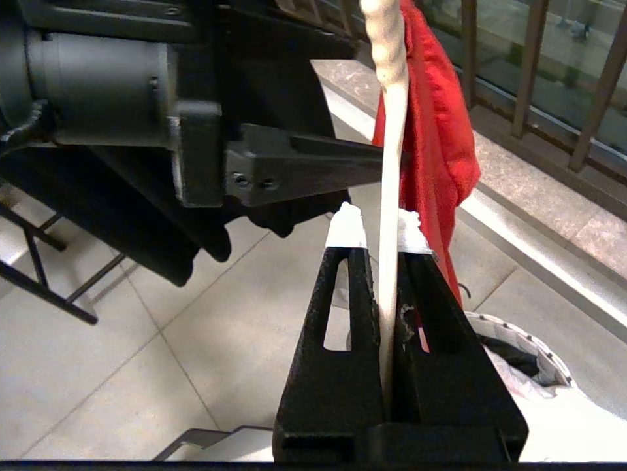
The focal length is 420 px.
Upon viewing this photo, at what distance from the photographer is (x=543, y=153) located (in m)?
0.812

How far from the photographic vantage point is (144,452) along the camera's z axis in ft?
3.851

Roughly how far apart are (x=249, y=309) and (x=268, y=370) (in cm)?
19.4

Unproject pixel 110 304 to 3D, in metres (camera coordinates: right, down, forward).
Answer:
(-0.691, 0.235, 1.468)

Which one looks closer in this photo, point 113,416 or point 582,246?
point 582,246

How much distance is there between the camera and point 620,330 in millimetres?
880

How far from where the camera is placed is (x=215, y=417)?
114.7 centimetres

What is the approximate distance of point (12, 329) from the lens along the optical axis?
1580mm

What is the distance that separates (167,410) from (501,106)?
116.7 centimetres

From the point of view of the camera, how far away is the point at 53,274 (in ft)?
5.265

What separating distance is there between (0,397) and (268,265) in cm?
101.9

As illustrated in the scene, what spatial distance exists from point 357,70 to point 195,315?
86.4 centimetres

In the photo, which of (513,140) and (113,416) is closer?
(513,140)

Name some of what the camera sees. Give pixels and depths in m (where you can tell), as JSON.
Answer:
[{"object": "hanger wire", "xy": [390, 131]}, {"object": "laundry basket", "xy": [534, 350], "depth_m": 0.673}]

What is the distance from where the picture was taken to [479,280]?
1.060 metres

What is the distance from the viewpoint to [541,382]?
68.3 cm

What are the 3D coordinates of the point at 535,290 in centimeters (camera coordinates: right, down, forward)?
(54.7, 13.6, 100.3)

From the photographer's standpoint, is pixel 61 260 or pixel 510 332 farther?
pixel 61 260
